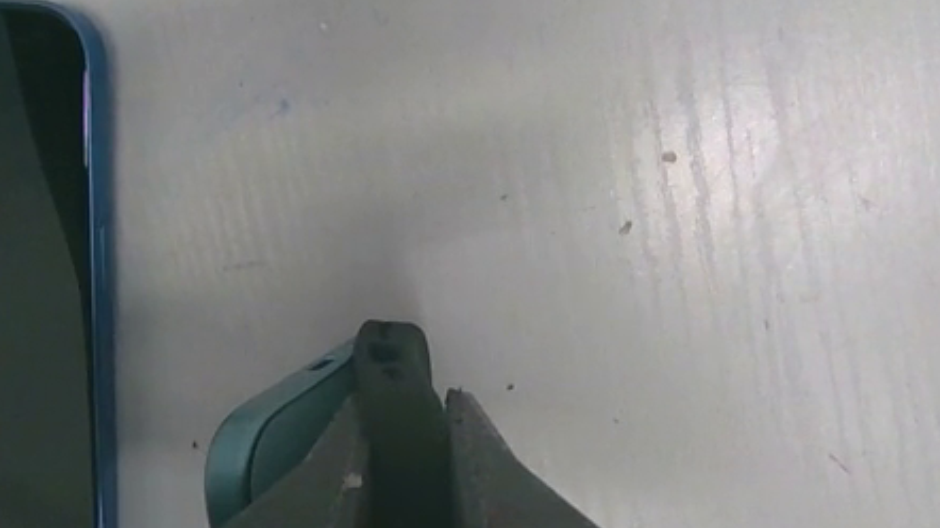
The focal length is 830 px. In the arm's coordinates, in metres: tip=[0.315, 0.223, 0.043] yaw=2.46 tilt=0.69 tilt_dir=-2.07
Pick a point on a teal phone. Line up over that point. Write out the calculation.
Teal phone: at (264, 439)
Spot straight below the gripper: (440, 358)
Error right in the image ≈ -0.024 m
Error up in the image ≈ -0.003 m
Image right, in the arm's axes = (cos(yaw), sin(yaw)) = (cos(2.46), sin(2.46)) = (-0.777, 0.630)
Image up, in the arm's axes = (-sin(yaw), cos(yaw)) = (-0.630, -0.777)
Move = error right × image right + error up × image up = -0.024 × (-0.777, 0.630) + (-0.003) × (-0.630, -0.777) = (0.021, -0.013) m
New position = tip + move = (0.315, 0.223) + (0.021, -0.013) = (0.336, 0.210) m
Distance to move = √(0.021² + (-0.013)²) = 0.025 m
Lined up before the move (within 0.02 m)? 0.025 ≥ 0.02, so no
